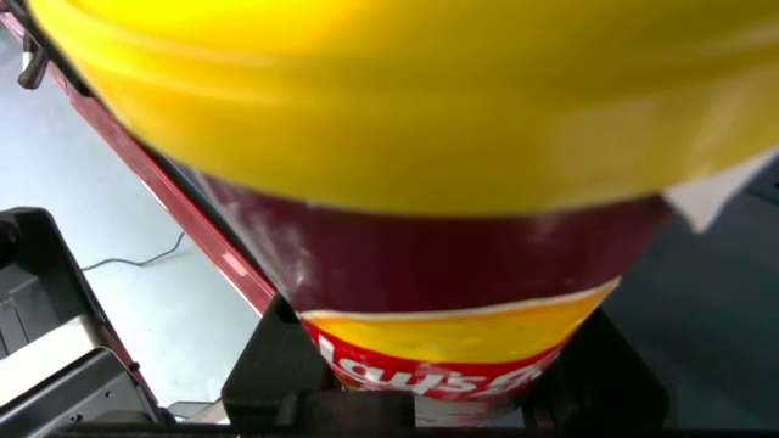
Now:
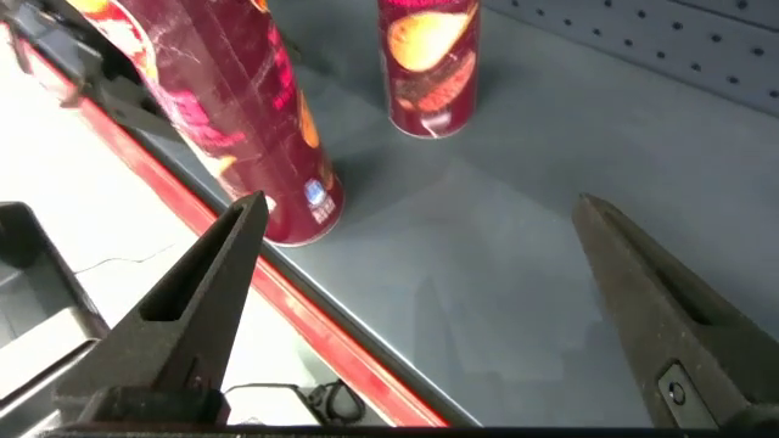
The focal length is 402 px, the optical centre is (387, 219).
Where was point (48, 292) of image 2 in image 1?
[61, 300]
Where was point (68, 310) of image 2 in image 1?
[79, 318]
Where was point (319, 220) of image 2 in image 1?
hidden
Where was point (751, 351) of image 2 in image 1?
on the gripper
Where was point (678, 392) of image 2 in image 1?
on the gripper
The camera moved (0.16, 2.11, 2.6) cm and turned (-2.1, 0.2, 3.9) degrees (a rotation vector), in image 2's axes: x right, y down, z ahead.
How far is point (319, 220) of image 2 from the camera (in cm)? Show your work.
Match in image 1: hidden, so can't triangulate
Estimated depth ~ 24.8 cm
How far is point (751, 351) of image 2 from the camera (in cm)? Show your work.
Match in image 1: it moves with the camera, so can't triangulate
Estimated depth ~ 6.8 cm
